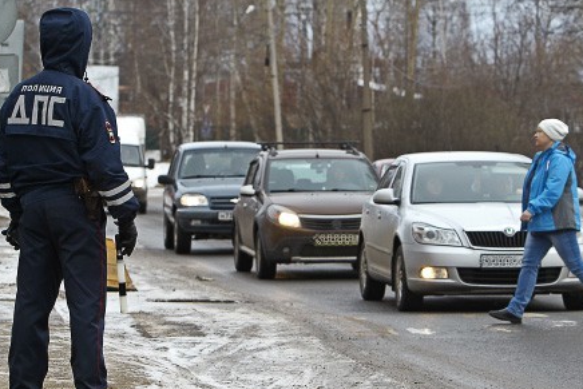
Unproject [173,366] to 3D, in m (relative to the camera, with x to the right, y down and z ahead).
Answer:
(-0.72, 1.05, 11.17)

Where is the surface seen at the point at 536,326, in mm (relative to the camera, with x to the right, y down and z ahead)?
(1933, 1043, 14445)

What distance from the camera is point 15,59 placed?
53.4 feet

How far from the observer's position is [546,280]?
16.0 meters

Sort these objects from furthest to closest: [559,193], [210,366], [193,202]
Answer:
1. [193,202]
2. [559,193]
3. [210,366]

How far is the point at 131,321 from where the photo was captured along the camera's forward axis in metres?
14.5

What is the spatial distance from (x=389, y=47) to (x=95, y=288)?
188 ft

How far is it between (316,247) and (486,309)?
4.88 metres

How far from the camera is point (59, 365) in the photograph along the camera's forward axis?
10.7 m

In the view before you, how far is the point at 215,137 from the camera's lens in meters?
74.4

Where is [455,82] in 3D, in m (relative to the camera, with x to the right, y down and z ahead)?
(4.61, -3.16, 51.54)

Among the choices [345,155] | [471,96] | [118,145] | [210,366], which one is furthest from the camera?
[471,96]

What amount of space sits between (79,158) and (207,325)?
6395 mm

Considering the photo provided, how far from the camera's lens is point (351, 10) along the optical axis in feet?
246

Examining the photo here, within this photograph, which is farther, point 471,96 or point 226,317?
point 471,96

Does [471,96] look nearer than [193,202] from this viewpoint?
No

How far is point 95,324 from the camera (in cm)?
820

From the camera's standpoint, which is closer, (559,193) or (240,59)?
(559,193)

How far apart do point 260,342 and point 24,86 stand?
5240 mm

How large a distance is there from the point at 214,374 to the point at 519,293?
4.36 m

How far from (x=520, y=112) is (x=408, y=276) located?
3303cm

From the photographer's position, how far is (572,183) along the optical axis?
1480cm

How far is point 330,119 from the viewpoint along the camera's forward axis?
5013cm
